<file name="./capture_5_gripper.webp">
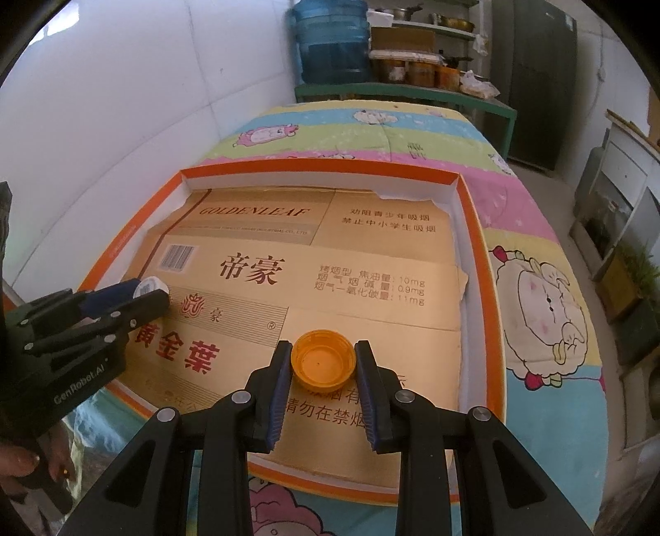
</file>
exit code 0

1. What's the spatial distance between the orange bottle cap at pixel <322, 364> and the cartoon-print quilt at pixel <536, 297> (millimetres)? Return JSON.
{"value_mm": 161}
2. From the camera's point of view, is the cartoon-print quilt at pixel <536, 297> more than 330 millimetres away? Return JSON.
{"value": false}
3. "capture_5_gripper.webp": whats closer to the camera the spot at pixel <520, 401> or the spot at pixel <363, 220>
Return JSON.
{"value": "spot at pixel <520, 401>"}
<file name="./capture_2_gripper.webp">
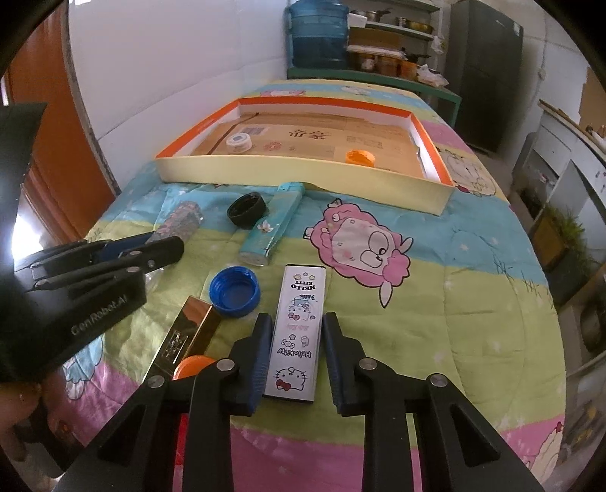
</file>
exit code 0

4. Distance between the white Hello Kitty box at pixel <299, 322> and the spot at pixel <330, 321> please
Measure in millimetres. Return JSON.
{"value_mm": 16}
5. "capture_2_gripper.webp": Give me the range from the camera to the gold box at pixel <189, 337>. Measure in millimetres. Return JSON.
{"value_mm": 107}
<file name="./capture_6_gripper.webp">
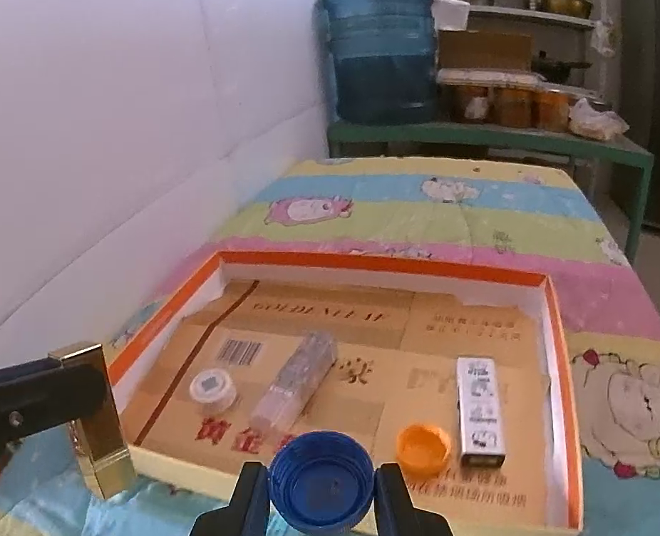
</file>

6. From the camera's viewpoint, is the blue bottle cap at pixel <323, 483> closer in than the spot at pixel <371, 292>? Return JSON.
{"value": true}
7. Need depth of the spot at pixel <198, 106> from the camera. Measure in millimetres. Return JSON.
{"value_mm": 523}
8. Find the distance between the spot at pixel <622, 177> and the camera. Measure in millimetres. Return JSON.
{"value_mm": 1869}
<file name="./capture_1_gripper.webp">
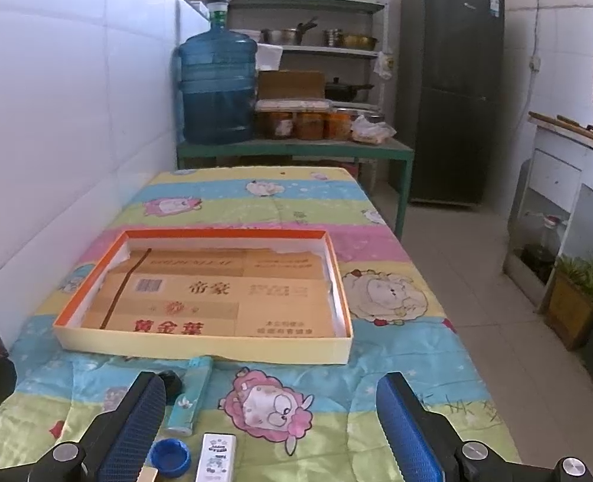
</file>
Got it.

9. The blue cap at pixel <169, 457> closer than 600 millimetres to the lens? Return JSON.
{"value": true}
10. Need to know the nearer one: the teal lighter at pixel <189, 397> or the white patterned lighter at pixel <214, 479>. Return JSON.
{"value": "white patterned lighter"}
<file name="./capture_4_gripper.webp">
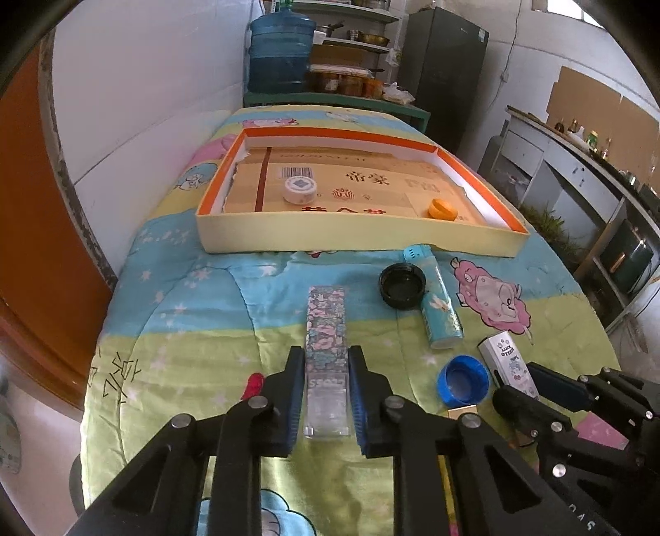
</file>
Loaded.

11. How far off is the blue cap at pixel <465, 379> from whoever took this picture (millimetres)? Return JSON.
{"value_mm": 124}
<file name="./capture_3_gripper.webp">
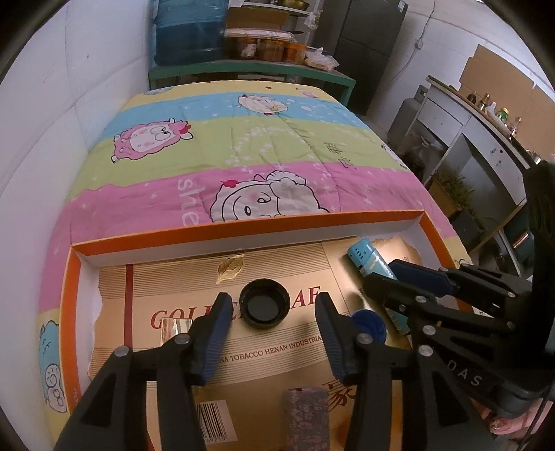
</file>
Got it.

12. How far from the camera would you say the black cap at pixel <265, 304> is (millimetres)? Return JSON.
{"value_mm": 126}
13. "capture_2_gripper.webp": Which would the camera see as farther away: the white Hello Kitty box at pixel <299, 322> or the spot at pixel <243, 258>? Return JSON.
{"value": "spot at pixel <243, 258>"}
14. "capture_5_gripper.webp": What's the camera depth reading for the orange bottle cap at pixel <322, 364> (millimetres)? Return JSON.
{"value_mm": 113}
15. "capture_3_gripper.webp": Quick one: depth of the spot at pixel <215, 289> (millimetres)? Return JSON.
{"value_mm": 130}
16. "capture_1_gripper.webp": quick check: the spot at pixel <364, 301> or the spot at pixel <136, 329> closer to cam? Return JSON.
{"value": "spot at pixel <136, 329>"}
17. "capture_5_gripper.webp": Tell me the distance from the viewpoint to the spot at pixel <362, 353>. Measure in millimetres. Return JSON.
{"value_mm": 103}
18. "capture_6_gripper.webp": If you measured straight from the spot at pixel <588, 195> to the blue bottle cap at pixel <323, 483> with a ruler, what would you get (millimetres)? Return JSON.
{"value_mm": 2320}
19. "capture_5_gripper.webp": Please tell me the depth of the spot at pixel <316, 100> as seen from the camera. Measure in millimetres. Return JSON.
{"value_mm": 759}
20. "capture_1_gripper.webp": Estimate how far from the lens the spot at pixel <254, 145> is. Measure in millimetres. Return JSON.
{"value_mm": 1172}
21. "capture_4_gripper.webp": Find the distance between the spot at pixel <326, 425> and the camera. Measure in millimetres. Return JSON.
{"value_mm": 96}
